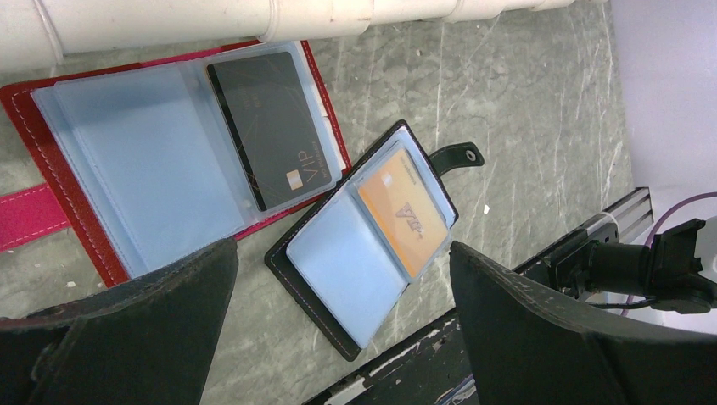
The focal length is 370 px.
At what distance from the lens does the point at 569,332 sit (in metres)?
0.07

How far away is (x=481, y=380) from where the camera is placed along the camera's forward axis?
0.359 ft

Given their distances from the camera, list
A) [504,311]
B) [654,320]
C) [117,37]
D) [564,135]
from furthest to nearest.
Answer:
[654,320], [564,135], [117,37], [504,311]

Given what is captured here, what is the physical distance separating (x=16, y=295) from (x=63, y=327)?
0.13 m

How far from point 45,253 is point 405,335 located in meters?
0.23

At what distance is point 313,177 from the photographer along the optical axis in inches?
9.24

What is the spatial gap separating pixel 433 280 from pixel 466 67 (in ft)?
0.67

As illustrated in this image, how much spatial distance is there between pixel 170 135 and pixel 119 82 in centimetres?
3.2

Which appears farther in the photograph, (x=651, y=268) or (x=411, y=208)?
(x=651, y=268)

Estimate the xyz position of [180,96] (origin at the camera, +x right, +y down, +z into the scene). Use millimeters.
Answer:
(-92, -55, 188)

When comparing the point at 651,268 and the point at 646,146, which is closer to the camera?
the point at 651,268

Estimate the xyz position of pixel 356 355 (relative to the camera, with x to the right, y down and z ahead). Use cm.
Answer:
(-0.1, 10.7, 25.6)

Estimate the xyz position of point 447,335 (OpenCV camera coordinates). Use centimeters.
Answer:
(7.8, 11.6, 31.9)

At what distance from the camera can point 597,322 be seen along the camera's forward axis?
69 millimetres

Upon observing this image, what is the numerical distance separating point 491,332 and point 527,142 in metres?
0.36

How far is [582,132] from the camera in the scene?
50.0 centimetres

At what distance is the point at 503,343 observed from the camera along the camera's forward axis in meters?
0.09

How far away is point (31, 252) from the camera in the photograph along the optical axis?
0.16 metres

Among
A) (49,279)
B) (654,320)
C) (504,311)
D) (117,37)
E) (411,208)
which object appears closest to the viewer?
(504,311)

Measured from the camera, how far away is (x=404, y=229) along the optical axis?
27.6 cm

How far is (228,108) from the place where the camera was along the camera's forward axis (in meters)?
0.20

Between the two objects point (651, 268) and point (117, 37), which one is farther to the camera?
point (651, 268)

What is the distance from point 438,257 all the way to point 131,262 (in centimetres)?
22.9
